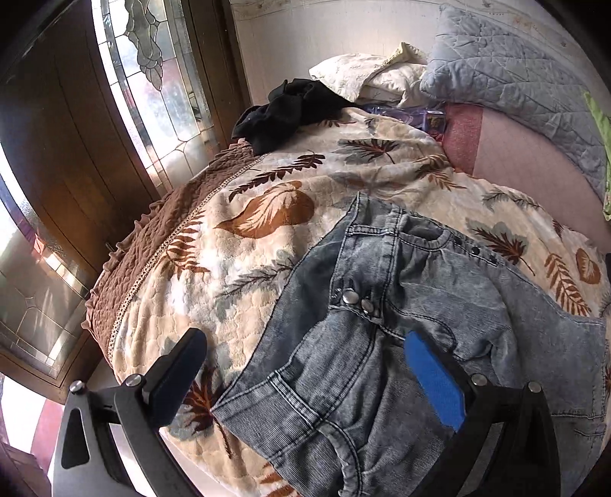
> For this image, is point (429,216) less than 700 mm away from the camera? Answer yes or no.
Yes
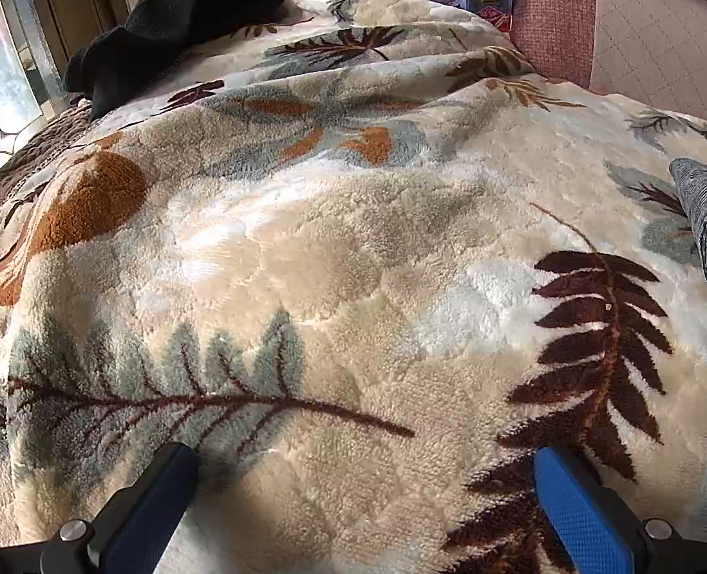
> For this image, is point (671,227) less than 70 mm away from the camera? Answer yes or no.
No
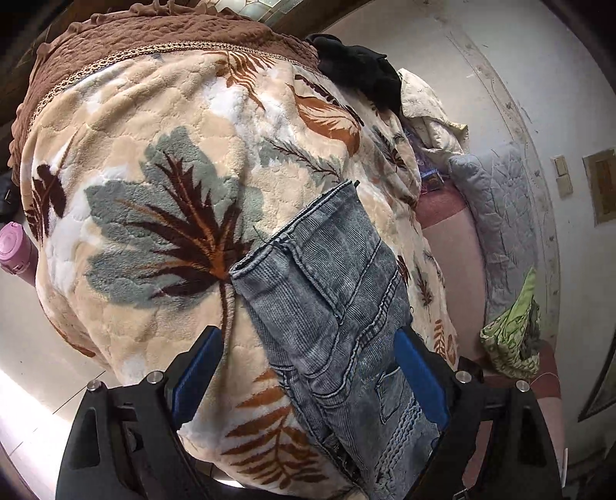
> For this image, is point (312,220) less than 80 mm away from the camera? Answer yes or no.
No
